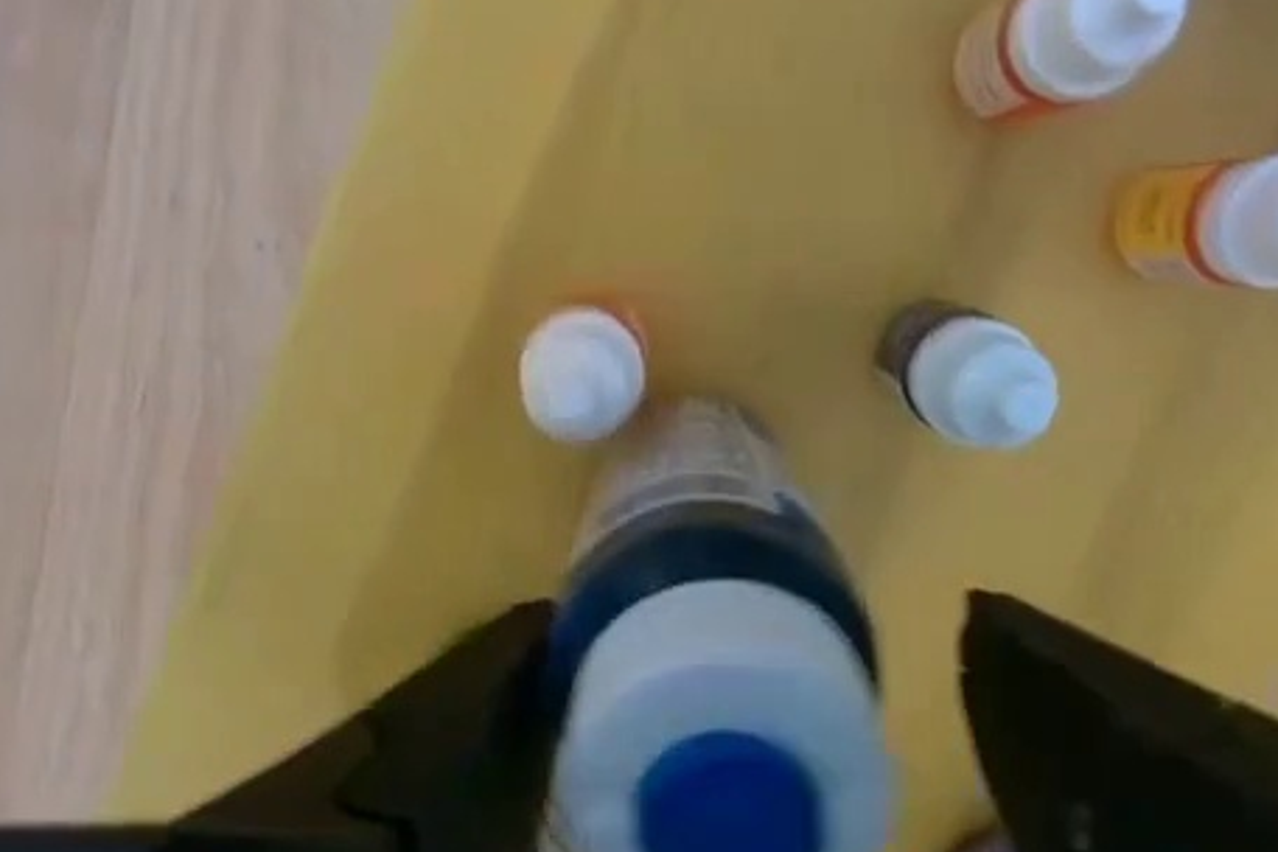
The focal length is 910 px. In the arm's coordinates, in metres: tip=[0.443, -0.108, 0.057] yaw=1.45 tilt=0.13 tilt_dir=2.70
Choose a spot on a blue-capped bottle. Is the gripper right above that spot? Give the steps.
Blue-capped bottle: at (721, 623)
Spot straight below the gripper: (752, 618)
Offset right in the picture ≈ -0.007 m
Offset up in the picture ≈ 0.012 m
Picture right, in the arm's axes = (cos(yaw), sin(yaw)) = (cos(1.45), sin(1.45)) = (0.121, 0.993)
Picture up, in the arm's axes = (-sin(yaw), cos(yaw)) = (-0.993, 0.121)
Move = offset right × picture right + offset up × picture up = -0.007 × (0.121, 0.993) + 0.012 × (-0.993, 0.121) = (-0.013, -0.005) m
Goal = tip + move = (0.443, -0.108) + (-0.013, -0.005) = (0.430, -0.113) m
Distance to move = √((-0.013)² + (-0.005)²) = 0.014 m
Lined up (within 0.02 m)? 0.014 < 0.02, so yes
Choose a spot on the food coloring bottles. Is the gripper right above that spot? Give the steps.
Food coloring bottles: at (1223, 214)
Spot straight below the gripper: (752, 618)
Offset right in the picture ≈ 0.069 m
Offset up in the picture ≈ 0.048 m
Picture right, in the arm's axes = (cos(yaw), sin(yaw)) = (cos(1.45), sin(1.45)) = (0.121, 0.993)
Picture up, in the arm's axes = (-sin(yaw), cos(yaw)) = (-0.993, 0.121)
Move = offset right × picture right + offset up × picture up = 0.069 × (0.121, 0.993) + 0.048 × (-0.993, 0.121) = (-0.039, 0.074) m
Goal = tip + move = (0.443, -0.108) + (-0.039, 0.074) = (0.404, -0.034) m
Distance to move = √((-0.039)² + 0.074²) = 0.084 m
Lined up (within 0.02 m)? 0.084 ≥ 0.02, so no
